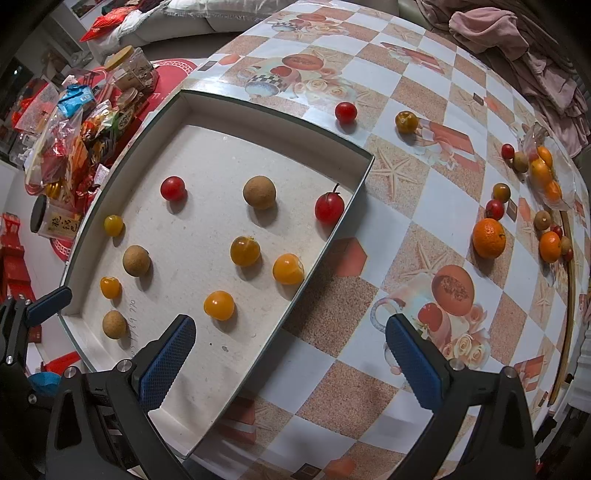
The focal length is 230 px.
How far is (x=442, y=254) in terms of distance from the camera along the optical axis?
0.535 ft

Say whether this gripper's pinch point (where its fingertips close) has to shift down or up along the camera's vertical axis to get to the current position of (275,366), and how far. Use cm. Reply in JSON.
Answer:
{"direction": "down", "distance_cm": 5.3}

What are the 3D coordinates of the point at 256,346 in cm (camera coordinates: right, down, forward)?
(-2.5, 7.1, 16.1)

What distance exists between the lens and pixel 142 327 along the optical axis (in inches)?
6.57

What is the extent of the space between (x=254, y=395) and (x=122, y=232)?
0.654 feet

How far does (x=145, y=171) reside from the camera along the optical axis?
0.197m

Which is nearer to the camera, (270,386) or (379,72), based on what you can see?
(270,386)

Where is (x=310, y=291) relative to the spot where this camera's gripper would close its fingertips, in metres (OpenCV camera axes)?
(0.014, -0.007, 0.040)

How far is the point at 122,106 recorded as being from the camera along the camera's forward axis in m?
0.402

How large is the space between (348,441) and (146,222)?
0.276 m

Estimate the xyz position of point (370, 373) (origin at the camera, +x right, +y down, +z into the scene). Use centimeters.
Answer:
(6.4, 9.7, 15.5)

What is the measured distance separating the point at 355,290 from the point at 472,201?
152 millimetres

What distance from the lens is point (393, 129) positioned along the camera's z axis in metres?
0.184

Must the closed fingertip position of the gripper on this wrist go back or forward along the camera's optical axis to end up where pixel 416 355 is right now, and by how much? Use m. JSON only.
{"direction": "back", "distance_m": 0.058}

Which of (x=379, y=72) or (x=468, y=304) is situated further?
(x=379, y=72)

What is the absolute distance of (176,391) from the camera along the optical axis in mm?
156

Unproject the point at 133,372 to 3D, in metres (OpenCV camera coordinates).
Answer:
(-0.060, 0.046, 0.063)

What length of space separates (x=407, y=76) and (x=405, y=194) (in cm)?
18.0

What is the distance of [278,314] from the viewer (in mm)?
164

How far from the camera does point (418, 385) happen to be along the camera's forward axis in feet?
0.217

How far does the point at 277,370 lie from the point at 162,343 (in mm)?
106

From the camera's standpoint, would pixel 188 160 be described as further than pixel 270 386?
Yes

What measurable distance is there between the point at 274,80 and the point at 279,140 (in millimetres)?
99

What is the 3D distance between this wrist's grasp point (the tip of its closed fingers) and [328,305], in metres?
0.047

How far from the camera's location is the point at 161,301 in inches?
6.67
